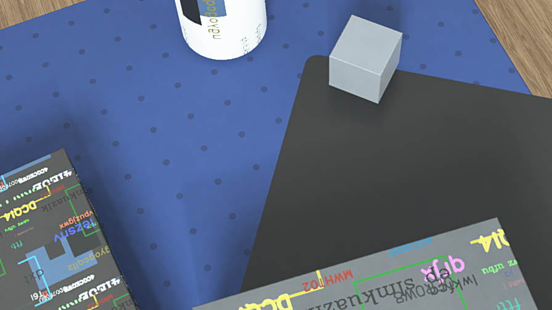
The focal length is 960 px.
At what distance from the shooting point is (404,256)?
2.185ft

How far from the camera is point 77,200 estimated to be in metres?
0.73

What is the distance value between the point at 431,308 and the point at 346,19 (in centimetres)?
32.2

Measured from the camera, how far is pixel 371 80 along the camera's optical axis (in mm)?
802

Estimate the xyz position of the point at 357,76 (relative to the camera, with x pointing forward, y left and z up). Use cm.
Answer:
(80.7, -6.8, 6.6)

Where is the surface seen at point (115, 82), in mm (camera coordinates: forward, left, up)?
(853, 143, 65)

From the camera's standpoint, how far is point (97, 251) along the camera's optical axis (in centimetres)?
71.5

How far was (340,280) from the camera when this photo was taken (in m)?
0.66

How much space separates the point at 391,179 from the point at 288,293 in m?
0.18

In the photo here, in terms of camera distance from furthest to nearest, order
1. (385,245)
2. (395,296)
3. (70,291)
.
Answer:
(385,245) > (70,291) > (395,296)

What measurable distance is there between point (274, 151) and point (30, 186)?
20.4 centimetres

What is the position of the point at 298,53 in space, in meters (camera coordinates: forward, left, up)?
(0.858, -0.020, 0.091)

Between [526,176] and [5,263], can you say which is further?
[526,176]

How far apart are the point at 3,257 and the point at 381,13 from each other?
397 millimetres

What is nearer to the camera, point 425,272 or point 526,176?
point 425,272

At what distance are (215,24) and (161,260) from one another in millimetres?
202

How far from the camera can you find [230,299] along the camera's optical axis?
25.89 inches

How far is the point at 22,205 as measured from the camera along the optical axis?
73.6 cm

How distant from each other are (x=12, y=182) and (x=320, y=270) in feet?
0.84

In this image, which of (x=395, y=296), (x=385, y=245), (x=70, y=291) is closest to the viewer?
(x=395, y=296)

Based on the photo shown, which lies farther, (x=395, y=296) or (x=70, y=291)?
(x=70, y=291)

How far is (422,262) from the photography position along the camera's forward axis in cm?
66.3

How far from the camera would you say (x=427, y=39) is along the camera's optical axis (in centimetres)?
85.8
